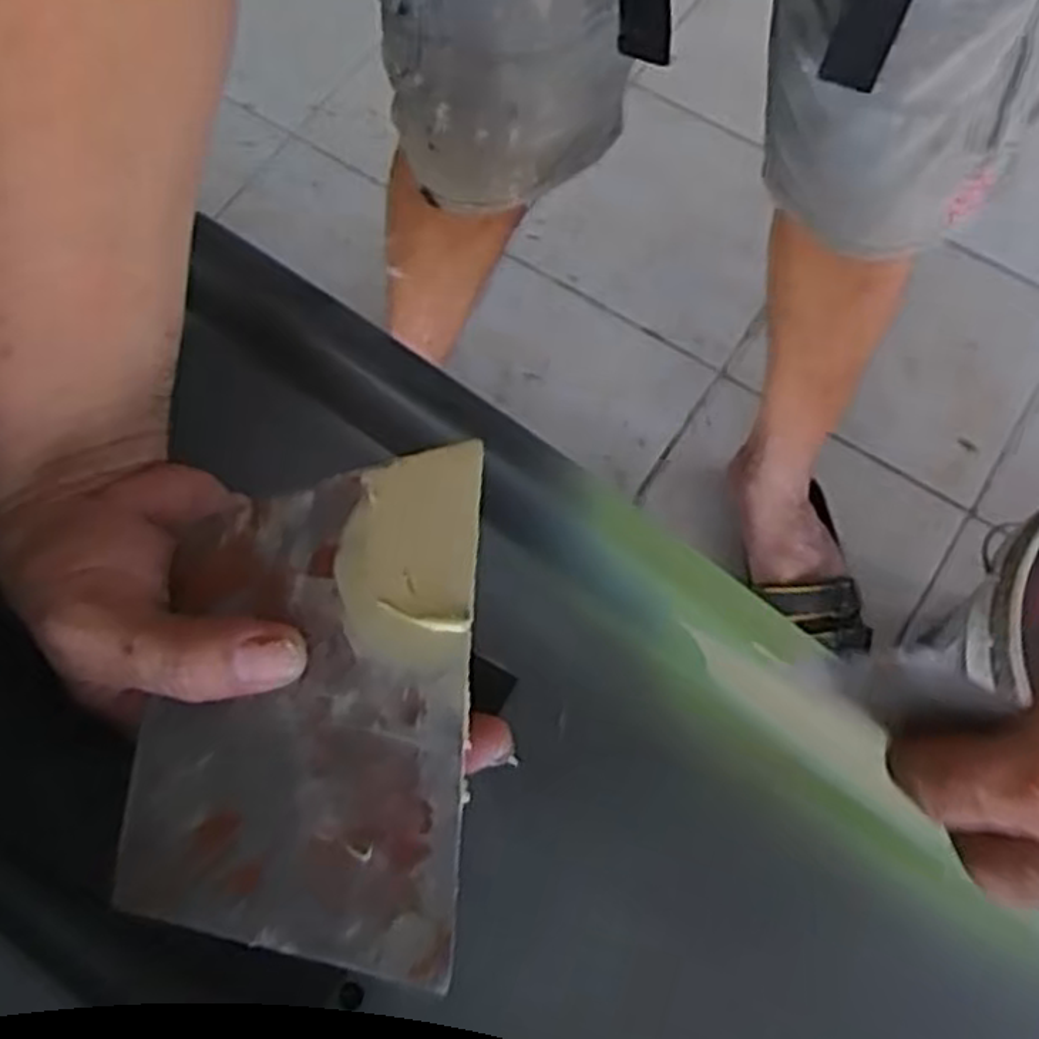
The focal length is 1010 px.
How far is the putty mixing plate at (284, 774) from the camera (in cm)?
28.3
